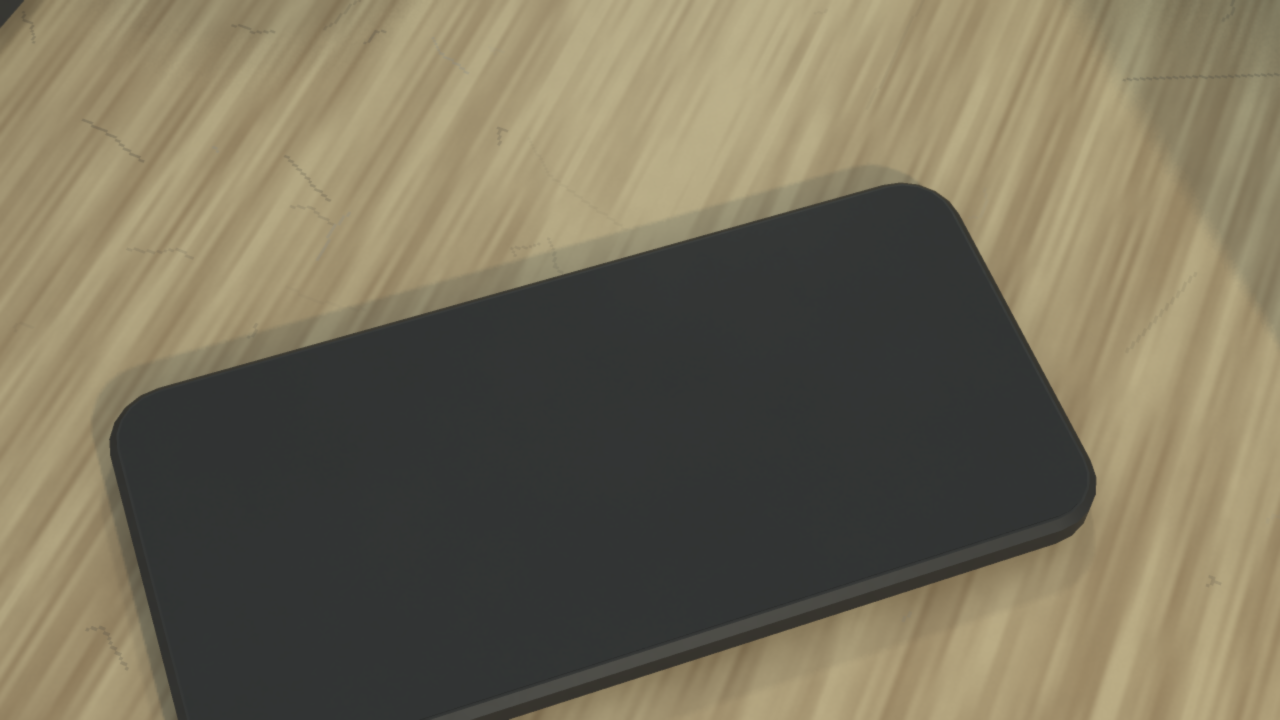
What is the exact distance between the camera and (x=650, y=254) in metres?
0.389

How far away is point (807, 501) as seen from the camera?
362 millimetres

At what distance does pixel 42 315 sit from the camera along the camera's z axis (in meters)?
0.389

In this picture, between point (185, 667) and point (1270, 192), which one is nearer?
point (185, 667)

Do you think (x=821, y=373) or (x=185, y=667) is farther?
(x=821, y=373)

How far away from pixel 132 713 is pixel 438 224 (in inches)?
4.31

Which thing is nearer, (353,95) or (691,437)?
(691,437)

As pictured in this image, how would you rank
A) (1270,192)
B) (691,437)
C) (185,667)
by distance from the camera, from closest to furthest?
(185,667), (691,437), (1270,192)

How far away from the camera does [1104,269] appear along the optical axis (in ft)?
1.310

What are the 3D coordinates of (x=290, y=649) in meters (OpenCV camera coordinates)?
(-0.057, 0.047, 0.346)

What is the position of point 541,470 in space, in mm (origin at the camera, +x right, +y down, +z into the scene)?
(-17, 19, 364)

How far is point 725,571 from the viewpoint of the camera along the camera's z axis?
1.164 ft

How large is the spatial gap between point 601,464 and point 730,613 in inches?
1.40

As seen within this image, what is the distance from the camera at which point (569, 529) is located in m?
0.358

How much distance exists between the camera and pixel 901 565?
0.356 m

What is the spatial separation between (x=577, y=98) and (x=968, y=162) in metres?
0.078

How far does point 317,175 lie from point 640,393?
82mm

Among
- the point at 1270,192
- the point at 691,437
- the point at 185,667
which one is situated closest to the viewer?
the point at 185,667

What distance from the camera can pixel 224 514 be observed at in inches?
14.12

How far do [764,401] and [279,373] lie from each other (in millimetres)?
86

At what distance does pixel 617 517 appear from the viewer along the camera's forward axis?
36.0cm

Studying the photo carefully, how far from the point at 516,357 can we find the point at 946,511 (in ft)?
0.264

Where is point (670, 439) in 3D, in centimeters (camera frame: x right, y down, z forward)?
(0.5, 1.4, 36.8)
